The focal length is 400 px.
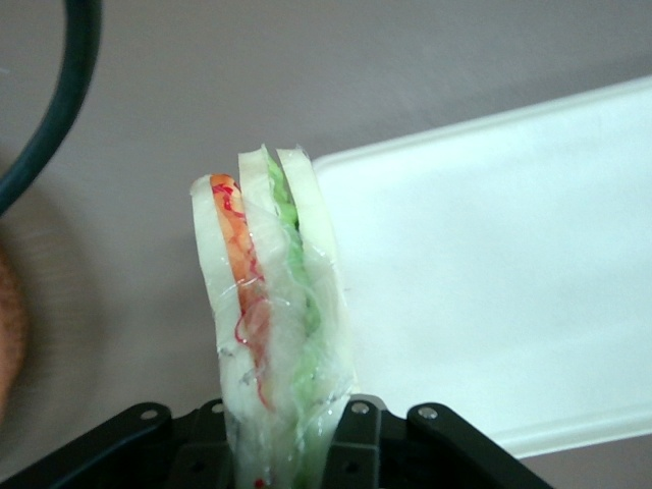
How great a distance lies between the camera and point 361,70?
289 mm

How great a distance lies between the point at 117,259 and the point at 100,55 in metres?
0.15

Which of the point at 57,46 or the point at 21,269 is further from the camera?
the point at 21,269

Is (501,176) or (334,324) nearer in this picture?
(334,324)

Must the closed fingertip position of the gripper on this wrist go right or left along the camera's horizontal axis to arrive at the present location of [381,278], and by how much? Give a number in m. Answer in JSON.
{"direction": "right", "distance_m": 0.053}

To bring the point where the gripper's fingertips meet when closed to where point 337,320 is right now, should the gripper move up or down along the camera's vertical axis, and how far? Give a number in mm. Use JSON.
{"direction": "up", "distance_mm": 28}

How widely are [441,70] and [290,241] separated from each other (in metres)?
0.22

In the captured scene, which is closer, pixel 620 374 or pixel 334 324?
pixel 334 324

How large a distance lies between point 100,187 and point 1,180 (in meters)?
0.07

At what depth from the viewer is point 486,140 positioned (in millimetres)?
292

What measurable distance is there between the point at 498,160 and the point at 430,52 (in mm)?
94

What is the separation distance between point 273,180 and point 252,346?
6.4 centimetres

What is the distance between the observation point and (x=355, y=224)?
0.30 meters

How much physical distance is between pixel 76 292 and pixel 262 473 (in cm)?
29.2

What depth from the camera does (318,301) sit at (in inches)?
5.34

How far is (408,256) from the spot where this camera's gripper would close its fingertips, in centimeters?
16.6

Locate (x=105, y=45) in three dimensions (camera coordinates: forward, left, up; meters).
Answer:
(0.292, 0.166, 0.152)

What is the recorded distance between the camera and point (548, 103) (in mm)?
287

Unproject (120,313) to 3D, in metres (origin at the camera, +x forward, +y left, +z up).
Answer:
(0.319, 0.169, -0.051)

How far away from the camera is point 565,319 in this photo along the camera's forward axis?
1.016 feet

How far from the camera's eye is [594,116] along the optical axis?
28.7 centimetres

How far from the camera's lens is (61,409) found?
0.33 metres

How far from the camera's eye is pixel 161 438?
10.2 cm

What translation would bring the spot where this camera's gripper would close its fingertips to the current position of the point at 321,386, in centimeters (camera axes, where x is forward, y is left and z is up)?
(-3.9, -1.0, 0.9)

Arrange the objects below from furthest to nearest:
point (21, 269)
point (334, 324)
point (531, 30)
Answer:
point (21, 269)
point (531, 30)
point (334, 324)

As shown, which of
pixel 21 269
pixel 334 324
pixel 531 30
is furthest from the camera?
pixel 21 269

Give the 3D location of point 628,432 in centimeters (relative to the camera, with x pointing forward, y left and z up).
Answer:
(32.0, -24.3, -14.8)
